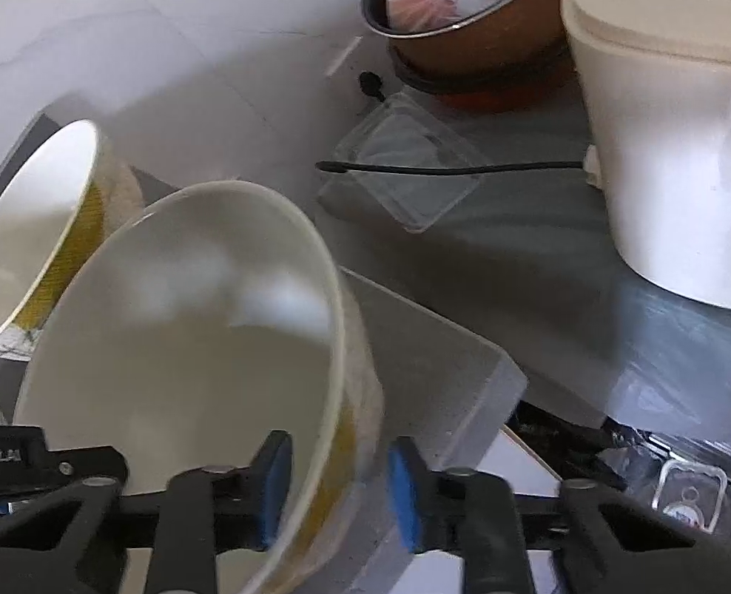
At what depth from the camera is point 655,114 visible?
25.3cm

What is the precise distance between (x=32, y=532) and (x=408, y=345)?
0.157 metres

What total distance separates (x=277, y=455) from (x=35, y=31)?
0.547 metres

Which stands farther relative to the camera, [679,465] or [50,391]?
[679,465]

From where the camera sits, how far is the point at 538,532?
3.31 inches

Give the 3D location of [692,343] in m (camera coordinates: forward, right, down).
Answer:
(0.397, 0.271, 0.036)

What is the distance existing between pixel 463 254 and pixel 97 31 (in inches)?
17.74

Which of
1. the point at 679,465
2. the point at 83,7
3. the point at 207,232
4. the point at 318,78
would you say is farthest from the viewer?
the point at 318,78

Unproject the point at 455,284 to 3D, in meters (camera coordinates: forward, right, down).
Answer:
(0.553, 0.091, -0.013)

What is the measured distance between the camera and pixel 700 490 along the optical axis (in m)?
0.560

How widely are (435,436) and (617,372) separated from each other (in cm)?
33.9

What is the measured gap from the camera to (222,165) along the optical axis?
66.7 centimetres

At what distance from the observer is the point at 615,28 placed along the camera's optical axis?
232 mm

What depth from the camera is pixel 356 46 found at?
742 mm

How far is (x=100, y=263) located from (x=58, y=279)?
0.056m

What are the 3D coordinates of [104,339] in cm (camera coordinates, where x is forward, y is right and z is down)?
(19.3, -9.9, 1.6)

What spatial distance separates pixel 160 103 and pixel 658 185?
52.0cm

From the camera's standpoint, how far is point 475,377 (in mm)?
190

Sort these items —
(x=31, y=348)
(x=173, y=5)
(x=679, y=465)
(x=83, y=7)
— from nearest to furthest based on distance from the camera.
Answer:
(x=31, y=348), (x=83, y=7), (x=173, y=5), (x=679, y=465)

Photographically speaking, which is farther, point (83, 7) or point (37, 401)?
point (83, 7)

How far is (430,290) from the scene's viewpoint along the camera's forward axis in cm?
59.2

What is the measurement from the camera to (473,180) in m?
0.538

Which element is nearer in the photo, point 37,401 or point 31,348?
point 37,401
